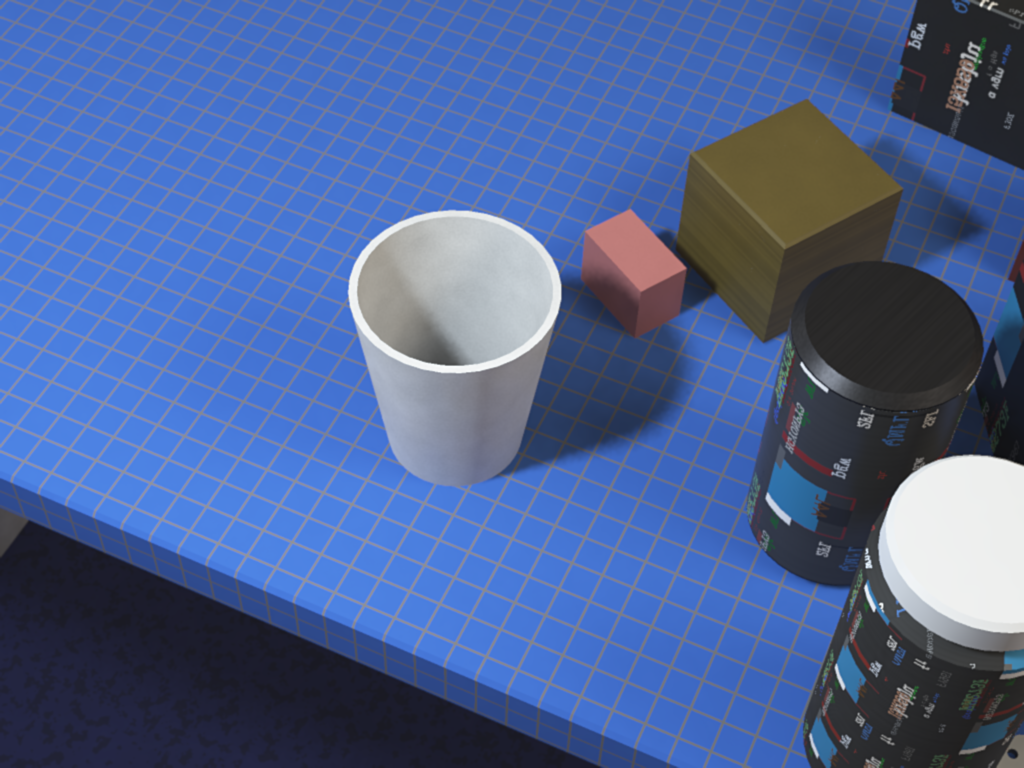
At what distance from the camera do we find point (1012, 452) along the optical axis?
0.68m

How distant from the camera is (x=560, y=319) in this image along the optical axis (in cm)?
74.1

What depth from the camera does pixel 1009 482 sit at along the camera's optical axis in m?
0.52

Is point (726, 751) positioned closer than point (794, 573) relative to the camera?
Yes

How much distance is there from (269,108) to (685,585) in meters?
0.32

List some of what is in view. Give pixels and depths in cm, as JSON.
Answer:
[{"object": "cup", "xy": [455, 318], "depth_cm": 69.2}, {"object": "can", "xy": [857, 410], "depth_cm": 57.3}]

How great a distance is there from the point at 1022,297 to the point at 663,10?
282 millimetres

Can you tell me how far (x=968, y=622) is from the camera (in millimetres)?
491

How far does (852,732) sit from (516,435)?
182mm

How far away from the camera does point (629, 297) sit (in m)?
0.72

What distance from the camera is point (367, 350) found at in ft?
2.07

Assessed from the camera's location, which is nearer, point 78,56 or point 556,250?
point 556,250

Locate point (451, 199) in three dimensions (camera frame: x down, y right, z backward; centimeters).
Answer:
(-8.4, -2.8, -78.3)

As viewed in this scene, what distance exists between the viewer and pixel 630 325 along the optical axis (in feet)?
2.41

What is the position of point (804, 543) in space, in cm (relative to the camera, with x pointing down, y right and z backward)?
(6.0, 11.0, -64.4)

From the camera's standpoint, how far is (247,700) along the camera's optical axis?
4.980 ft

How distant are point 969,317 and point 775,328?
14.9 centimetres

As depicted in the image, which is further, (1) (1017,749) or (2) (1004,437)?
(2) (1004,437)
